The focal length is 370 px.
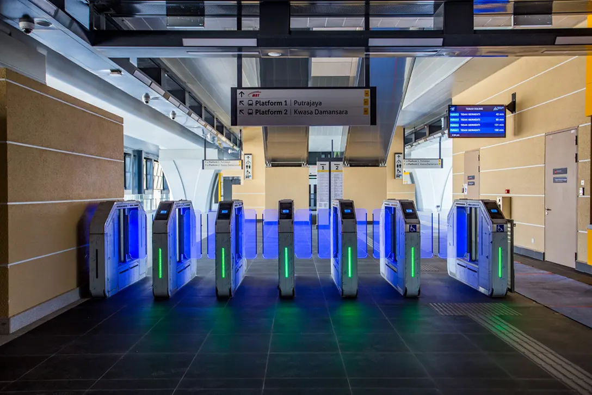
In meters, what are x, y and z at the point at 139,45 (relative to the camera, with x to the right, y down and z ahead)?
(-1.75, -1.69, 4.13)

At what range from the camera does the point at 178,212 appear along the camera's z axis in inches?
243

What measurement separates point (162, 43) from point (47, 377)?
11.0 ft

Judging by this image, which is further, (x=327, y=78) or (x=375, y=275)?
(x=327, y=78)

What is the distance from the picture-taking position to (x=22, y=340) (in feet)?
11.7

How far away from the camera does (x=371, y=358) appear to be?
10.3ft

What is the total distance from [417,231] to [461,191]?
638 cm

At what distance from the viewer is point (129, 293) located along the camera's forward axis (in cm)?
529

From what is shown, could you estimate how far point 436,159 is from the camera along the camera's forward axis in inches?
618

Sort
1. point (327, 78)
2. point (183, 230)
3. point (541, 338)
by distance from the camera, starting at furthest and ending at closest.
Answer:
point (327, 78) > point (183, 230) > point (541, 338)

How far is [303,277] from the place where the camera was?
618cm

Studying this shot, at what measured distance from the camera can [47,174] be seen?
14.1 feet

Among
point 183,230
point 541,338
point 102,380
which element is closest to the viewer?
point 102,380

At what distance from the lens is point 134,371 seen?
2.93 m

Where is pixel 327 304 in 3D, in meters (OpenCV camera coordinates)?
(0.40, 1.35, 4.70)

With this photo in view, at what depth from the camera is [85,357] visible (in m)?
3.21

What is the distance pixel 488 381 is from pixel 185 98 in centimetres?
898

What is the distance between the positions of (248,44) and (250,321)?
305cm

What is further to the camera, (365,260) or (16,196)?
(365,260)

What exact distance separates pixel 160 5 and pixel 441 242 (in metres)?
8.92

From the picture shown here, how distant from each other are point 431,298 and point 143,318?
11.8ft

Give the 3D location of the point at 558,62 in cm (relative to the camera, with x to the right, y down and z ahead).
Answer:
(483, -248, 682)
